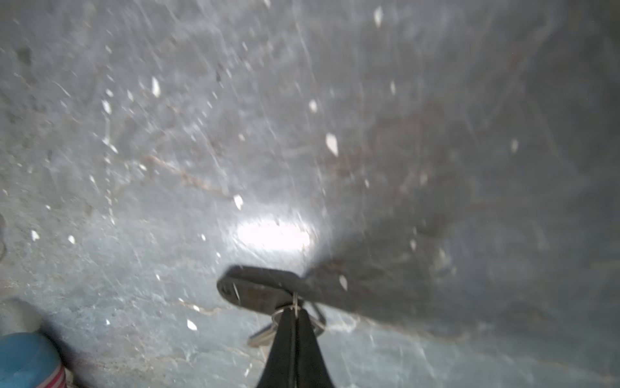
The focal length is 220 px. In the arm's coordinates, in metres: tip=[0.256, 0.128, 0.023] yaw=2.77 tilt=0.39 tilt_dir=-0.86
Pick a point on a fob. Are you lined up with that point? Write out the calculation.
Fob: at (255, 290)
Spot straight below the gripper: (303, 297)
Offset right in the image ≈ -0.026 m
Offset up in the image ≈ -0.003 m
Image right, in the arm's axes = (cos(yaw), sin(yaw)) = (cos(2.77), sin(2.77)) = (-0.932, 0.363)
Image up, in the arm's axes = (-sin(yaw), cos(yaw)) = (-0.363, -0.932)
Move = offset right × image right + offset up × image up = -0.026 × (-0.932, 0.363) + (-0.003) × (-0.363, -0.932) = (0.025, -0.007) m
New position = tip + move = (0.256, 0.128) + (0.025, -0.007) = (0.281, 0.121) m
Length of the move = √(0.025² + (-0.007)²) = 0.026 m
Lined up (within 0.02 m)? 0.026 ≥ 0.02, so no
